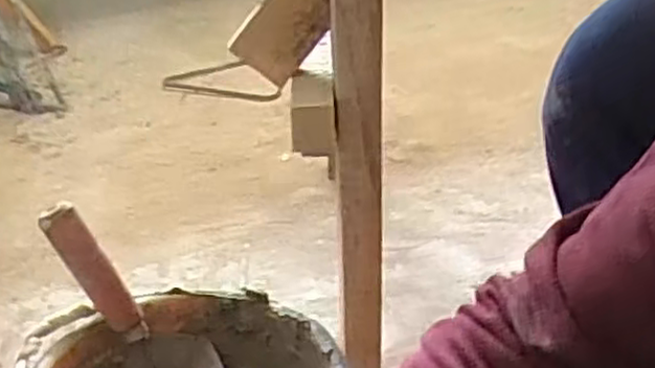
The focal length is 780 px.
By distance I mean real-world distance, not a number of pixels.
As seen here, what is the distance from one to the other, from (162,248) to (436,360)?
0.768 m

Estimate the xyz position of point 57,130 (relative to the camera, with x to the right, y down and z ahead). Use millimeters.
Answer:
(-484, -95, 1381)

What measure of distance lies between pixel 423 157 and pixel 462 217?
7.70 inches

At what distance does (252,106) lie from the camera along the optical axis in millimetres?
1455

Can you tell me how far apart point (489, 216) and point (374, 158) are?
18.97 inches

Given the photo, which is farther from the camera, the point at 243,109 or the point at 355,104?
the point at 243,109

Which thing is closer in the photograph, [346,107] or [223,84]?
[346,107]

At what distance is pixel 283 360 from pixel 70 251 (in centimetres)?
19.8

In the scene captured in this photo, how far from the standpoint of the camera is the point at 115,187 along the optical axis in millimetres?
1208

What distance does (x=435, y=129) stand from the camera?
1376mm

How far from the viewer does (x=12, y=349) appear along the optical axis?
87.3cm

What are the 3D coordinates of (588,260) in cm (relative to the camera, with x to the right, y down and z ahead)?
(10.9, 3.3, 33.2)

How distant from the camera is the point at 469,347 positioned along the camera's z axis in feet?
1.134

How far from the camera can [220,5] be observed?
6.175 ft

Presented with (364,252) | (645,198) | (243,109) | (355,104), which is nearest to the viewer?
(645,198)

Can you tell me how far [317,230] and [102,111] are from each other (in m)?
0.594

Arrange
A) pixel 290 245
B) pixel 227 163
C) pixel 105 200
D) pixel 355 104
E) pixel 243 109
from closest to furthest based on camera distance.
pixel 355 104 < pixel 290 245 < pixel 105 200 < pixel 227 163 < pixel 243 109

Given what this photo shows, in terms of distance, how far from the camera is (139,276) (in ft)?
3.292

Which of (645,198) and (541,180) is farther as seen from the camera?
(541,180)

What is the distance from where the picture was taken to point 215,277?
3.188 ft

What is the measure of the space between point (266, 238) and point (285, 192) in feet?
0.391

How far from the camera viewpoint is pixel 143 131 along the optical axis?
1391 millimetres

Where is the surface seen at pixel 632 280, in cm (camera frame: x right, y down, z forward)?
(12.2, 3.9, 31.7)
